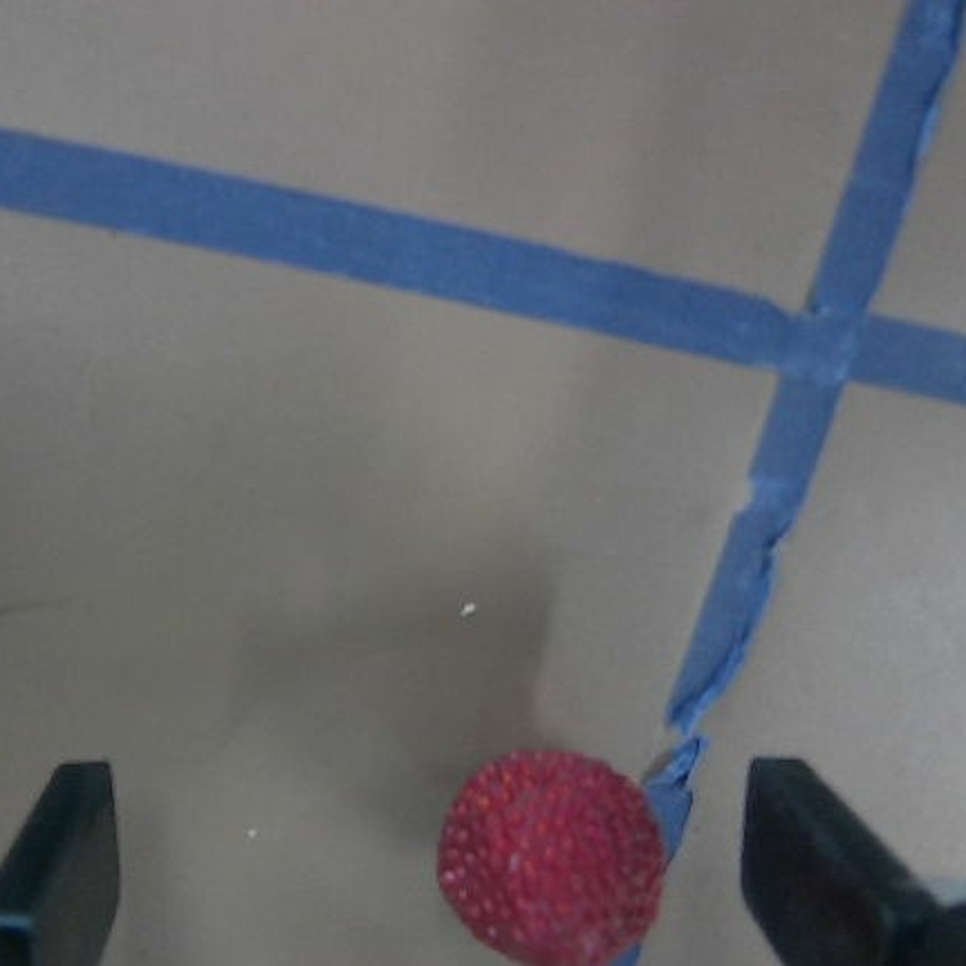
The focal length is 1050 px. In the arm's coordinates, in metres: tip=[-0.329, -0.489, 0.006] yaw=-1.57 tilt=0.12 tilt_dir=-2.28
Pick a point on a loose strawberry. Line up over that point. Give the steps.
Loose strawberry: at (554, 861)
Spot straight below the gripper: (425, 788)
Offset right in the image ≈ 0.015 m
Offset up in the image ≈ -0.002 m
Image right, in the arm's axes = (cos(yaw), sin(yaw)) = (cos(-1.57), sin(-1.57)) = (0.001, -1.000)
Image up, in the arm's axes = (-sin(yaw), cos(yaw)) = (1.000, 0.001)
Move = offset right · image right + offset up · image up = 0.015 · (0.001, -1.000) + (-0.002) · (1.000, 0.001) = (-0.002, -0.015) m
Goal = tip + move = (-0.329, -0.489) + (-0.002, -0.015) = (-0.331, -0.504) m
Distance to move = √((-0.002)² + (-0.015)²) = 0.015 m
Lined up already (within 0.02 m)? 0.015 < 0.02, so yes
